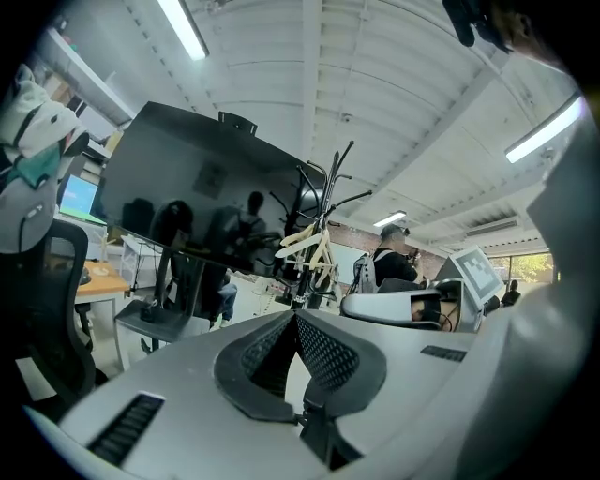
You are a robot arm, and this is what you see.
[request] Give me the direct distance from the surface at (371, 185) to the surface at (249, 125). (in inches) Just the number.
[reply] 105.9
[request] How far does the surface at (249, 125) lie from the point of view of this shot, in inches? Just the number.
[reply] 28.9
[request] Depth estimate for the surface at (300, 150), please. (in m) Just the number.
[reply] 2.281
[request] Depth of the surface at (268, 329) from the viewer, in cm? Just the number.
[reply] 7.4
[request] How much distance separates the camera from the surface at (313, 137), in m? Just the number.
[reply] 1.950
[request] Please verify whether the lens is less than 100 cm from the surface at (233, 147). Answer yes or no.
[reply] yes
